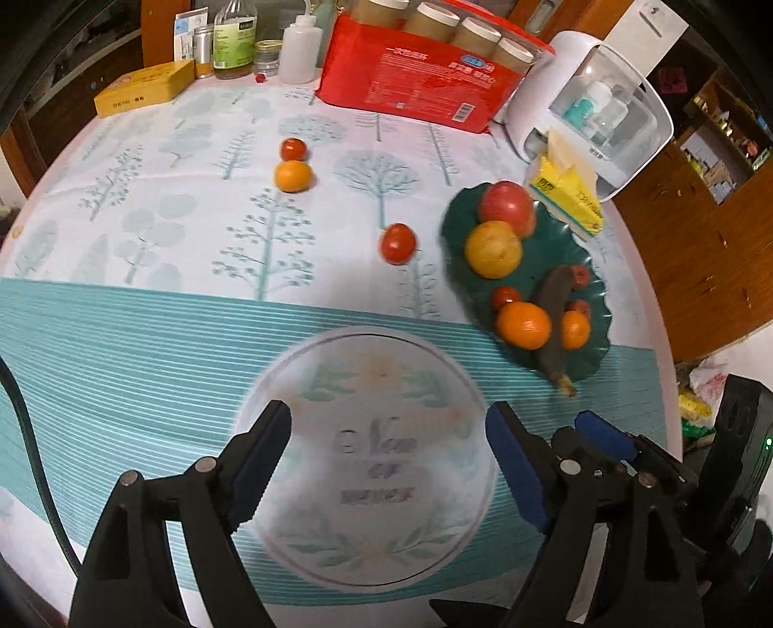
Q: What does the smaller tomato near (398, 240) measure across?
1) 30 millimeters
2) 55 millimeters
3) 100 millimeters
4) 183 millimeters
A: 1
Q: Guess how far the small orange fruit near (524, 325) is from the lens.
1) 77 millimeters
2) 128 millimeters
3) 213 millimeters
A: 3
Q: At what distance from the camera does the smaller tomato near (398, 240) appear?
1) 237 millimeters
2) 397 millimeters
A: 1
